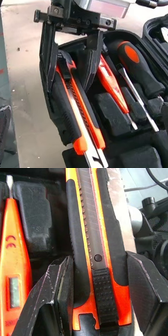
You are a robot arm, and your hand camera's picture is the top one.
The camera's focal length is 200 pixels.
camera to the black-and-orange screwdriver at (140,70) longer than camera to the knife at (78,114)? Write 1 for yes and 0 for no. 1
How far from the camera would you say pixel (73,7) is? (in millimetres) roughly 180 millimetres
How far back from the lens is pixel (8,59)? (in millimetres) roughly 287 millimetres
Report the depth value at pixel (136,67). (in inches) roughly 9.3 inches
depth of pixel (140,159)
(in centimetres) roughly 18.5 centimetres
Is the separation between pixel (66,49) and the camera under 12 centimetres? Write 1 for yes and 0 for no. 0
